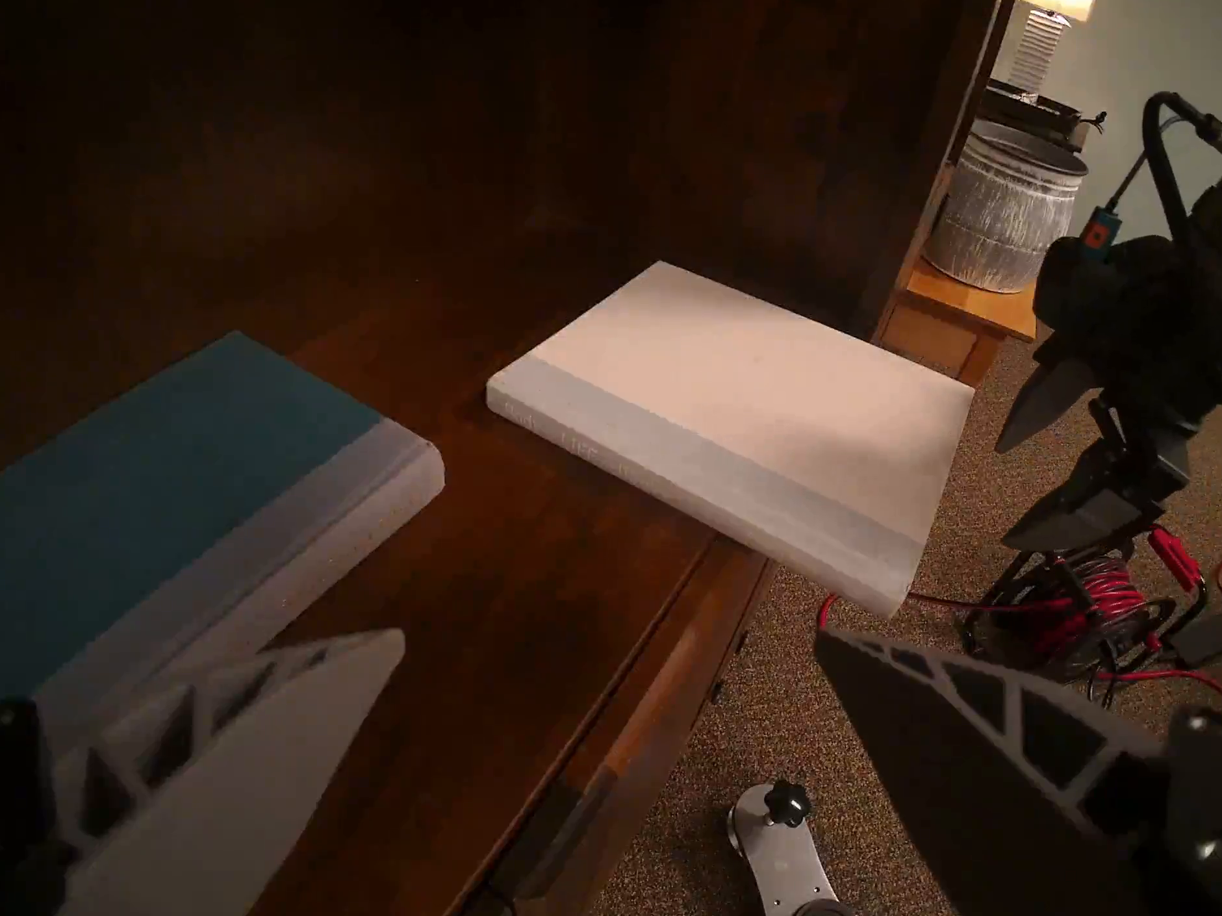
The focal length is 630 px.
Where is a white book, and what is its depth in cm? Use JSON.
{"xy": [766, 422], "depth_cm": 34.6}
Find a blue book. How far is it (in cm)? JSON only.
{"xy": [160, 538], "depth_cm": 24.2}
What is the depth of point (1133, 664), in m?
1.063
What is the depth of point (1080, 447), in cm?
162.5
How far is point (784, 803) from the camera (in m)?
0.776
